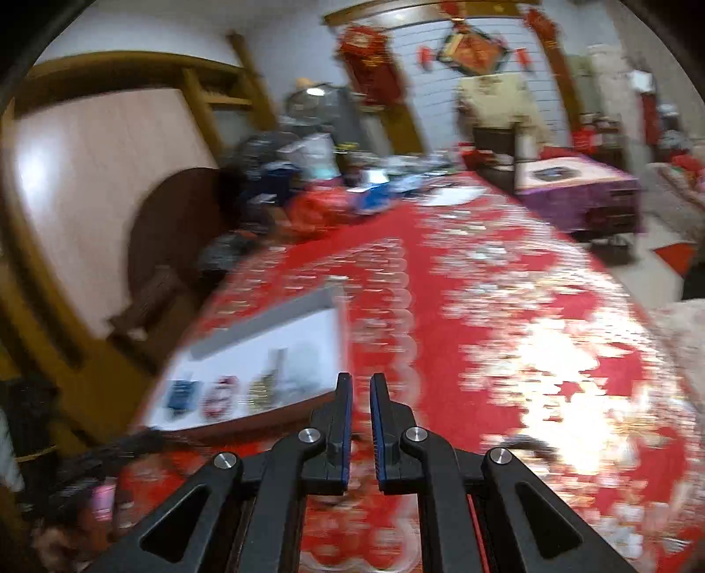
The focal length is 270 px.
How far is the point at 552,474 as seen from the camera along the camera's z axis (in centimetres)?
13.0

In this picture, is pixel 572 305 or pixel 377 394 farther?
pixel 572 305

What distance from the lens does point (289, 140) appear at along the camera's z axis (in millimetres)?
1365

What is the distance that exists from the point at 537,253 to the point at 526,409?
0.258 meters

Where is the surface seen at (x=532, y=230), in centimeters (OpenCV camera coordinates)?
(30.8, -14.4, 38.1)

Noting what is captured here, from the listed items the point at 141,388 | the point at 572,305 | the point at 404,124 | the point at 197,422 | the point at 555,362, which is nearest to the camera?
the point at 555,362

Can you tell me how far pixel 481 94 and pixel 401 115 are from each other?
0.871 m

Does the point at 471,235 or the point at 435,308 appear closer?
the point at 435,308

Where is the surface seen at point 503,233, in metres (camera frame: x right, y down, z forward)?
(0.261, -0.140, 0.410)

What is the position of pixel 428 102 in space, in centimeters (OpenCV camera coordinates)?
(73.5, -211.0, 204.4)

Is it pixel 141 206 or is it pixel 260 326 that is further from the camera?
pixel 141 206

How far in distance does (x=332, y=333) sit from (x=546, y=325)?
273mm

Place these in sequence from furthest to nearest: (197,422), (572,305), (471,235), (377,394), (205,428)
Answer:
(471,235) > (197,422) > (205,428) > (572,305) > (377,394)

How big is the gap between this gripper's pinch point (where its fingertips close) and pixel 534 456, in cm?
15.1

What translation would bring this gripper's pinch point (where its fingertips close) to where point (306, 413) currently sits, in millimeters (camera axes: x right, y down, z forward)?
(-50, 66, 133)

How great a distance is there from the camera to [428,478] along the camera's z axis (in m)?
0.059

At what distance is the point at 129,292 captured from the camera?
89.7 centimetres

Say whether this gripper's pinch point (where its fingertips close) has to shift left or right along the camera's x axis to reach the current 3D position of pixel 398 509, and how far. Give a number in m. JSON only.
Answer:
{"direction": "right", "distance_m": 0.032}

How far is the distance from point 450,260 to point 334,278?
220 mm

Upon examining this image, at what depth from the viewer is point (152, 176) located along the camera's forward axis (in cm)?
104.4

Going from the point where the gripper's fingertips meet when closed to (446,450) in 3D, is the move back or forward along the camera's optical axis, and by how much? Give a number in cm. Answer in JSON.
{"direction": "back", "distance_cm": 6.0}

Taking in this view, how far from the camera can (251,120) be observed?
204.1cm

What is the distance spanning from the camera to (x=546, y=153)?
1.825m

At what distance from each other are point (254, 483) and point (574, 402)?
23.4 cm

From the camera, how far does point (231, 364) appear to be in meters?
0.416

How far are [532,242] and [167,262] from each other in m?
1.397

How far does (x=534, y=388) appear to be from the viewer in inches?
7.53
